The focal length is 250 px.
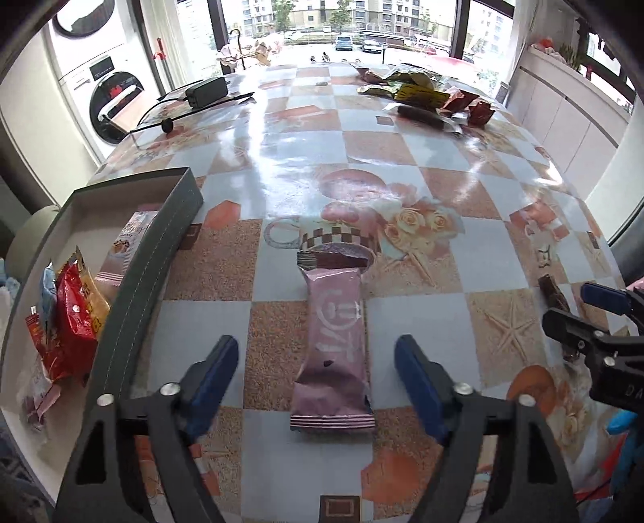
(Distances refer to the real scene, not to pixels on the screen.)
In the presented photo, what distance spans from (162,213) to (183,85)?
71.96 inches

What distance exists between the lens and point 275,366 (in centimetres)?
12.0

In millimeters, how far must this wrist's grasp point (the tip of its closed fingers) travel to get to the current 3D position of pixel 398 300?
52

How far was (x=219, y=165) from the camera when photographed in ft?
0.686

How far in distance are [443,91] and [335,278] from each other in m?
0.416

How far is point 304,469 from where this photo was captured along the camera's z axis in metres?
0.093

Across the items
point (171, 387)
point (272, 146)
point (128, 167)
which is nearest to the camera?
point (171, 387)

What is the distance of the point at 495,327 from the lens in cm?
12.1

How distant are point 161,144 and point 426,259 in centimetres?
34.9

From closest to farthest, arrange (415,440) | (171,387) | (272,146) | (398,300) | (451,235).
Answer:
(171,387)
(415,440)
(398,300)
(451,235)
(272,146)

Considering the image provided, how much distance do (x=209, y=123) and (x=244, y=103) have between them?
0.068 m

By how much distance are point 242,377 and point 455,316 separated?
0.407 feet

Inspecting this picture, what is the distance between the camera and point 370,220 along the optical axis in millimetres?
163

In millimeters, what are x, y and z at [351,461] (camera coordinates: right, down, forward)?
(17, 90, 94)

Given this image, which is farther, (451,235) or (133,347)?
(451,235)

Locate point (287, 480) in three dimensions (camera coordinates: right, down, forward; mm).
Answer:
(-14, 100, 89)

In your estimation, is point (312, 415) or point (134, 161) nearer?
point (312, 415)

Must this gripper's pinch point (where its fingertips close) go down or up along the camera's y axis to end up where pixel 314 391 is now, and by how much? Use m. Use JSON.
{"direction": "down", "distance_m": 0.019}

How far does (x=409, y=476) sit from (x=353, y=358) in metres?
0.073

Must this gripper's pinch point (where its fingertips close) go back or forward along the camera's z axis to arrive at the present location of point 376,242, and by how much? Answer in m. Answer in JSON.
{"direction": "forward", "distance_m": 0.024}

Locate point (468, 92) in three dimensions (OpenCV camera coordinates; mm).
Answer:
(226, -270, 237)

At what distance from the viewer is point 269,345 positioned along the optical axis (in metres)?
0.126

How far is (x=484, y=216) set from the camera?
6.46 inches

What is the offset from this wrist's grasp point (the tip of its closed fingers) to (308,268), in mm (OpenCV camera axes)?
(-4, -39, 12)

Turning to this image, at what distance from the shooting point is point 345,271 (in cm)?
13.2

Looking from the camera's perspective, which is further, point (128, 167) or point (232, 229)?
point (128, 167)

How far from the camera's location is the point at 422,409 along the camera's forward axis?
2.98 inches
